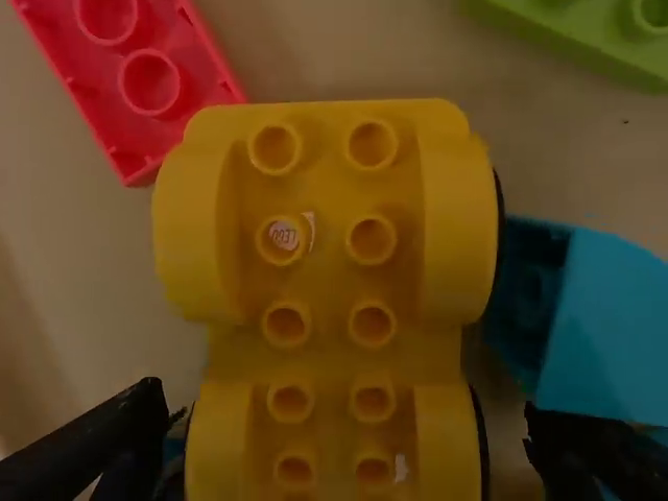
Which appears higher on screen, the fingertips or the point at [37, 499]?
The fingertips.
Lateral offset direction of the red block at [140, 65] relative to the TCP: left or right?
Left.
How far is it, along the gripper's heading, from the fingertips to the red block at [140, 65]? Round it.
3 cm.
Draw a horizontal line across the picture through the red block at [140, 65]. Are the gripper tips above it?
No.
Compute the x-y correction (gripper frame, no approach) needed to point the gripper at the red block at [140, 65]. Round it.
4 cm to the left, 7 cm up.
